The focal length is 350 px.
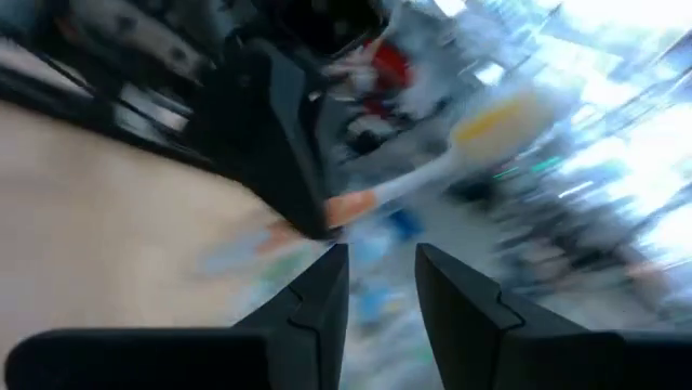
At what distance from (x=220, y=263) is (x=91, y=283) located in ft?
0.48

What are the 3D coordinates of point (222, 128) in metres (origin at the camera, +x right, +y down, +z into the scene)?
(-0.055, -0.030, 0.154)

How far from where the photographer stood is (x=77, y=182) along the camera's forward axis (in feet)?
1.29

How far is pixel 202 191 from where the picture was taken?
1.767ft

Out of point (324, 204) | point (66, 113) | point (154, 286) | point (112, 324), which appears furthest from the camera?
point (66, 113)

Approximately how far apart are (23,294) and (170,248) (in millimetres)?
143

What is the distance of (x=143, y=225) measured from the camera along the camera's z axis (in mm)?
406

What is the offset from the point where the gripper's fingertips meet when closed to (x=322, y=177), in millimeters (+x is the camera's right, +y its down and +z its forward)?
(-22, -27, 48)

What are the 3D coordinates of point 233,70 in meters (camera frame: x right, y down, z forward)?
(-0.050, -0.054, 0.150)

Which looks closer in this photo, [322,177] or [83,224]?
[322,177]

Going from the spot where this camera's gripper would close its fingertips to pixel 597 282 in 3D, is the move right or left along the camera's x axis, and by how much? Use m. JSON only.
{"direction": "right", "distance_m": 2.243}

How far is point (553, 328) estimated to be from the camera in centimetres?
5.9

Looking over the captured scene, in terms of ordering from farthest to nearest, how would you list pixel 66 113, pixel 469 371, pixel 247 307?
pixel 66 113 → pixel 247 307 → pixel 469 371

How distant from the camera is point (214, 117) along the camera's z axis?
153 millimetres

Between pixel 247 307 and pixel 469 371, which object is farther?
pixel 247 307

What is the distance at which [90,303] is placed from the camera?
299mm

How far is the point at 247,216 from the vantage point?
565 millimetres

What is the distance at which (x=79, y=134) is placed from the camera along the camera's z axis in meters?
0.46

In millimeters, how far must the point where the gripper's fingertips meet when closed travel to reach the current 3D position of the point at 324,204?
44

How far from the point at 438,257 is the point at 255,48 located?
11.7 cm

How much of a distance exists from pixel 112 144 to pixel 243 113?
0.44 metres

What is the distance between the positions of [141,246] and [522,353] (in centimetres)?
41.6

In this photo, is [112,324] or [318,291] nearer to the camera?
[318,291]

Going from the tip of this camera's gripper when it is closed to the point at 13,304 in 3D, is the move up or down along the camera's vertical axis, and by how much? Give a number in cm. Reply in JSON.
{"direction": "down", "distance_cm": 6.3}

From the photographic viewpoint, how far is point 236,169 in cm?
15.4

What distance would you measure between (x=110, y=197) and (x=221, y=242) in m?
0.14

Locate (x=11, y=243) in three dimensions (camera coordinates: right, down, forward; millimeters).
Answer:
(-288, 40, 296)
